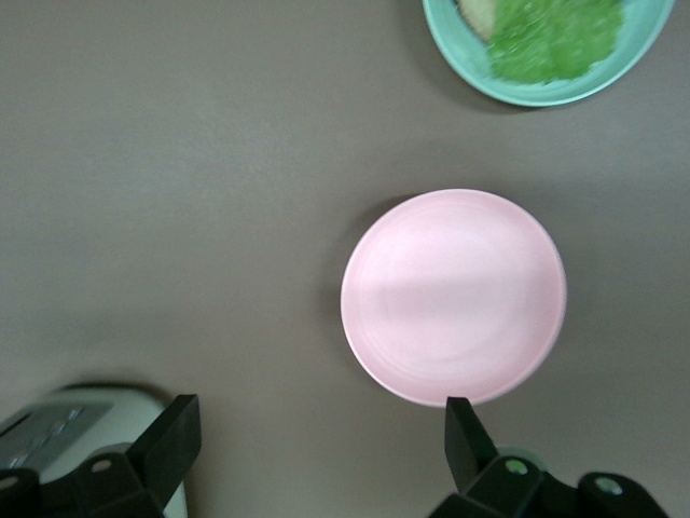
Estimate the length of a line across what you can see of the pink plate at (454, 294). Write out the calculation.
Actual span ≈ 20.2 cm
Edge pixels: (340, 307), (565, 287)
Span in the image = √((565 − 340)² + (307 − 287)²) = 226 px
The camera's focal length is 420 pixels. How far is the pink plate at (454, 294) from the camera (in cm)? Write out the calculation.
Depth = focal length × actual span / span in the image = 420 × 20.2 / 226 = 37.5 cm
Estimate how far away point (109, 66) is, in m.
0.360
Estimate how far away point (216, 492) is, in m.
0.437
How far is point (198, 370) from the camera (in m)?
0.412
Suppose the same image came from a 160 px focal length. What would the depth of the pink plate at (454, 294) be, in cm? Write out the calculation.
Depth = focal length × actual span / span in the image = 160 × 20.2 / 226 = 14.3 cm
